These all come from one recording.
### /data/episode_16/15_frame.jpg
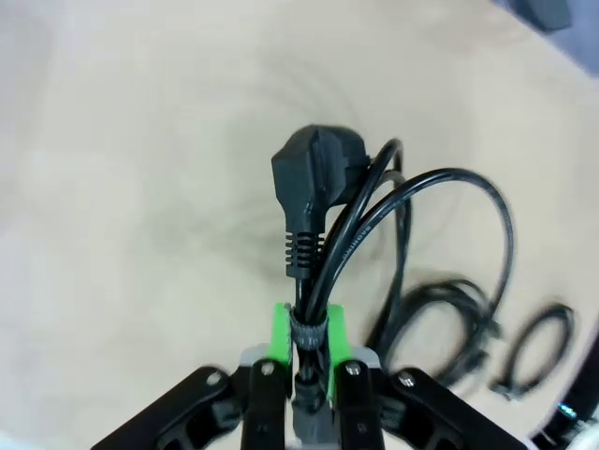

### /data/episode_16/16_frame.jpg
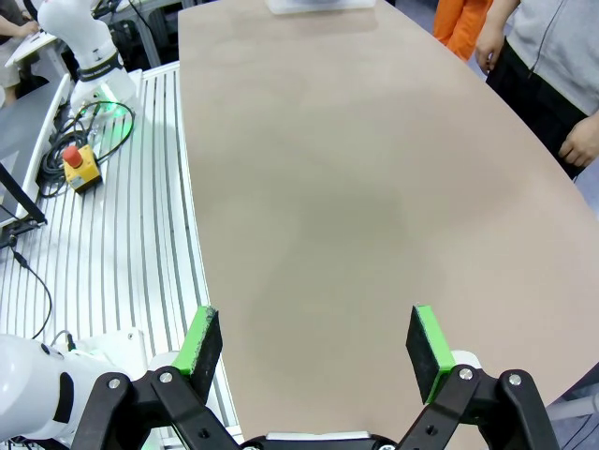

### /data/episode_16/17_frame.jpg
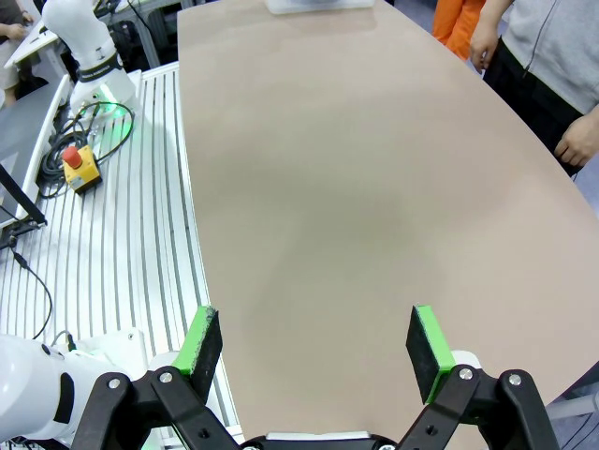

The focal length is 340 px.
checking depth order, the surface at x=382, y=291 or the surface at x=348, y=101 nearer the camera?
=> The surface at x=382, y=291.
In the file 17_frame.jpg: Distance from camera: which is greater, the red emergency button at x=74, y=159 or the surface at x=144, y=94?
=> the surface at x=144, y=94
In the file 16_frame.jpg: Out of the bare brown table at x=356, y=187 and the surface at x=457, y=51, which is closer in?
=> Looks like the bare brown table at x=356, y=187.
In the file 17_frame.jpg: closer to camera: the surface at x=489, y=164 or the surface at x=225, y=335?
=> The surface at x=225, y=335 sits closer.
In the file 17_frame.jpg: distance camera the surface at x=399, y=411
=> Its depth is about 30.0 centimetres.
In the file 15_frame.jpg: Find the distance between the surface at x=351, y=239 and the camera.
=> It's 14.0 centimetres away.
